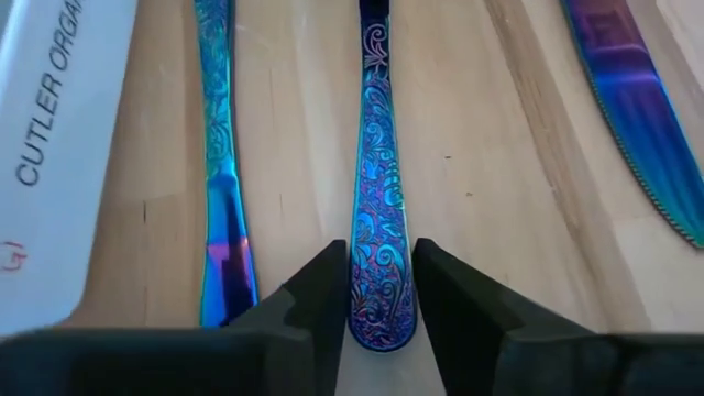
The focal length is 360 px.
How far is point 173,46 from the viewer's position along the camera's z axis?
129 millimetres

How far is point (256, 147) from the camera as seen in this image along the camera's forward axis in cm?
11.4

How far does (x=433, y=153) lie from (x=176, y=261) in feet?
0.286

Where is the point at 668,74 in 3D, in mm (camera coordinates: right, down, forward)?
(103, -39, 114)

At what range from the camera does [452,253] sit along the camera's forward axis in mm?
106

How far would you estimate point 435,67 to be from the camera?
0.397 feet

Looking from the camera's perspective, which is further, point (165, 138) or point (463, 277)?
point (165, 138)

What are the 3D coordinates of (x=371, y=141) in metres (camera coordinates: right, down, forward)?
(0.006, -0.016, 0.106)

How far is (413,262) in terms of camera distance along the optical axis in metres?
0.107

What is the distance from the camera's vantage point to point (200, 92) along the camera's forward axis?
0.120 meters

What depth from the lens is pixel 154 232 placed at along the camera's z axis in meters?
0.112

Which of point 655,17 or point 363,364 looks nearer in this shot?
point 363,364

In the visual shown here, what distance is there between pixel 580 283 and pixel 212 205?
108 mm

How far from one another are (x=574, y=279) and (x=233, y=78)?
0.403ft

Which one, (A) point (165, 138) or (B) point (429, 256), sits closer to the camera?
(B) point (429, 256)

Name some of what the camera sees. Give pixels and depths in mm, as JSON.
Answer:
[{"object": "engraved handle", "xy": [378, 220], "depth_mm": 100}]

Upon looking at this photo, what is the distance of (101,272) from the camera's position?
11.2 cm

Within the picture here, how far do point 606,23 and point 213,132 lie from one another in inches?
5.25
